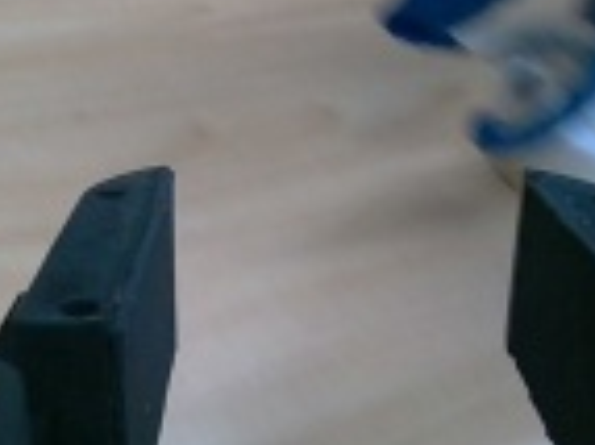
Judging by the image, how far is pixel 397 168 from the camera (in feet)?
0.883

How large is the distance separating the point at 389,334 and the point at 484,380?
2.5cm

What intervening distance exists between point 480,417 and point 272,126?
0.108 meters

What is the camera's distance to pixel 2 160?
242mm

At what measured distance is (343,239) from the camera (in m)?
0.245

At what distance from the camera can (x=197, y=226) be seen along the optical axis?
23.8cm

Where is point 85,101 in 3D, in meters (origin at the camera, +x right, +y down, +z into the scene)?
(-0.063, -0.036, 0.265)

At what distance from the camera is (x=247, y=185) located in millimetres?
253

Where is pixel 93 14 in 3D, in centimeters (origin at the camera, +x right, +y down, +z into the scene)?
(-6.9, -7.0, 29.8)

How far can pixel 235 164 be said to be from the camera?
257 millimetres

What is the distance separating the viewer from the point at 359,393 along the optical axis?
21.0 cm

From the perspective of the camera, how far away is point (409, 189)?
0.264 meters

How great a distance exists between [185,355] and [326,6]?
6.47 inches

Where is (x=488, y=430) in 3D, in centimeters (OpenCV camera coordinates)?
(4.3, 4.7, 21.0)

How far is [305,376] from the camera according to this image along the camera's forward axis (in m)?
0.211
